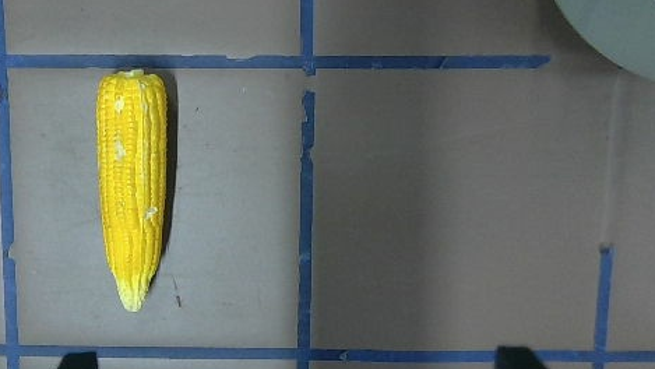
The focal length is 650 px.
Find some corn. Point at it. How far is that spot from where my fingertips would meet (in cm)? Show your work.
Where the fingertips would meet: at (291, 365), depth ≈ 16.0 cm
Corn: at (130, 116), depth ≈ 45.6 cm
Ahead = object depth - fingertip depth = 45.6 - 16.0 = 29.6 cm
Right of the fingertips ≈ -9.0 cm
Down from the fingertips ≈ -6.9 cm
Total distance = sqrt(ahead^2 + right^2 + down^2) = sqrt(29.6^2 + (-9.0)^2 + (-6.9)^2) = 31.7 cm
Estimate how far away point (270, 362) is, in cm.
52.9
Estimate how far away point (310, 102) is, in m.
0.499
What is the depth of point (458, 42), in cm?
49.0
